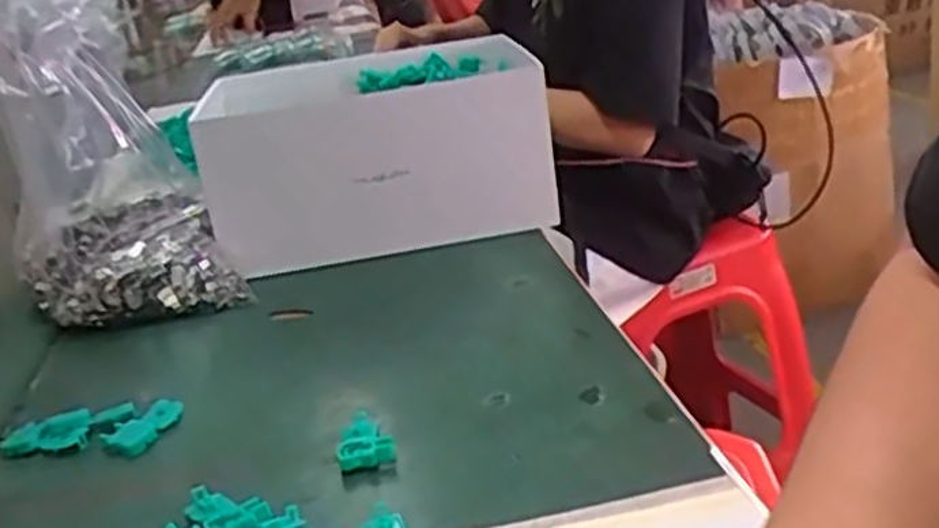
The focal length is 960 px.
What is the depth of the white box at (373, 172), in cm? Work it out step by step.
Edge pixels: (200, 179), (548, 119)
Real span ≈ 28.8 cm
Span in pixels = √((548 − 200)² + (179 − 119)²) = 353 px
Depth = focal length × real span ÷ span in pixels = 960 × 28.8 ÷ 353 = 78.3 cm
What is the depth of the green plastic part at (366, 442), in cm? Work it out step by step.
Edge pixels: (363, 411), (363, 470)
Real span ≈ 2.8 cm
Span in pixels = 470 − 411 = 59 px
Depth = focal length × real span ÷ span in pixels = 960 × 2.8 ÷ 59 = 45.6 cm
